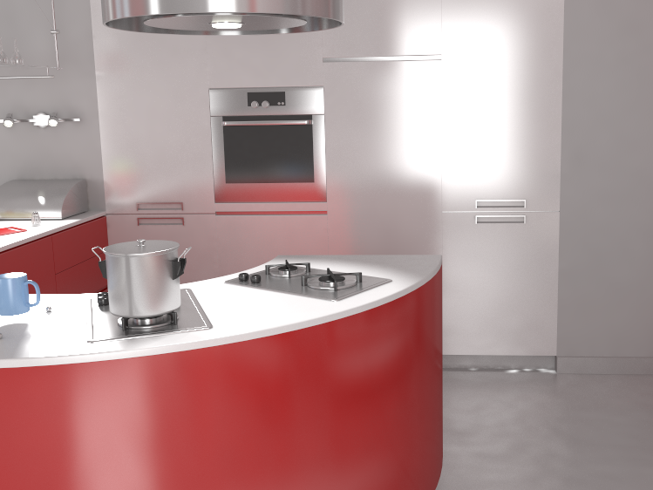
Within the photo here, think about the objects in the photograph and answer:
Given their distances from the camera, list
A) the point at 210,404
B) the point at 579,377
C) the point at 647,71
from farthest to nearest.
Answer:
the point at 579,377, the point at 647,71, the point at 210,404

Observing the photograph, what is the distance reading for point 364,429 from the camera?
2222mm

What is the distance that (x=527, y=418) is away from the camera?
11.5ft

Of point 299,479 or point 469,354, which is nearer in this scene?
point 299,479

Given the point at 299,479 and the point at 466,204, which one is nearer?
the point at 299,479

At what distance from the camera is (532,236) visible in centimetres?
393

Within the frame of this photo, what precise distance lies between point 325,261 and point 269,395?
2.77 feet

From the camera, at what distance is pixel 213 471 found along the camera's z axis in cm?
195

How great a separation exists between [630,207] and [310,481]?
8.16ft

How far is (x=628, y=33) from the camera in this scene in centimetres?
369

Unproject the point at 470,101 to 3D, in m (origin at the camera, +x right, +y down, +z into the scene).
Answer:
(0.73, -0.72, 3.85)

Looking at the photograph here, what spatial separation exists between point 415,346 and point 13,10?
9.72 ft

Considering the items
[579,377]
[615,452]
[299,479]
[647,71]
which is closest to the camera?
[299,479]

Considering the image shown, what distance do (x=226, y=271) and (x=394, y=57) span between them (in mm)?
1436

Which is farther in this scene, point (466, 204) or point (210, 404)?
point (466, 204)

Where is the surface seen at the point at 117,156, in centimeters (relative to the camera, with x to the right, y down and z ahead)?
(-111, -47, 416)

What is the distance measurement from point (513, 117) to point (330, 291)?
77.1 inches

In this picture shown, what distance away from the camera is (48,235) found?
12.0ft

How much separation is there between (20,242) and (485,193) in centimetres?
220

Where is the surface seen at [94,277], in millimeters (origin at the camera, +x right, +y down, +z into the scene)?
(-1201, 169, 4094)

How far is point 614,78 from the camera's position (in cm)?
373

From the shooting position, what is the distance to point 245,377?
6.40 ft

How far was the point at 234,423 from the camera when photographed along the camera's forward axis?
1.96 metres
